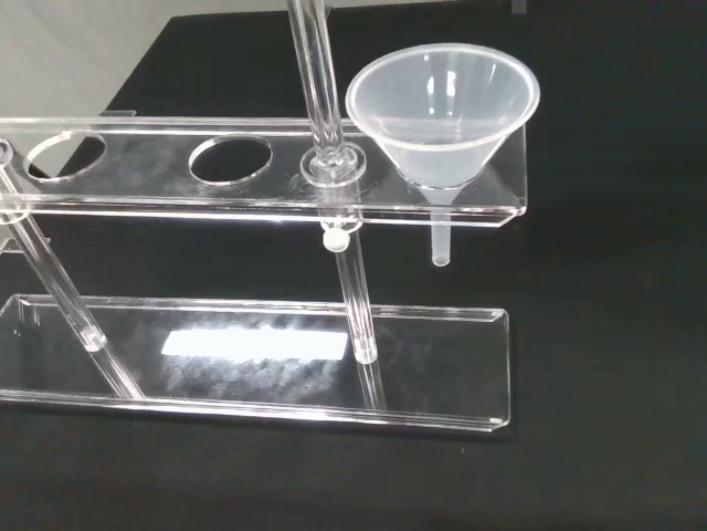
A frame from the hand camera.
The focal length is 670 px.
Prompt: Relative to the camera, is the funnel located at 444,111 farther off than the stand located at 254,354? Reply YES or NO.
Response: NO

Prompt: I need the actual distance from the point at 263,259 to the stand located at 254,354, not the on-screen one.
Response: 99 millimeters

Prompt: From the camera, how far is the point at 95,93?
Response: 879 millimeters

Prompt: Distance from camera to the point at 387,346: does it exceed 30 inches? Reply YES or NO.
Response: NO

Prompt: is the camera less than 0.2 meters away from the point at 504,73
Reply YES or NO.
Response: NO

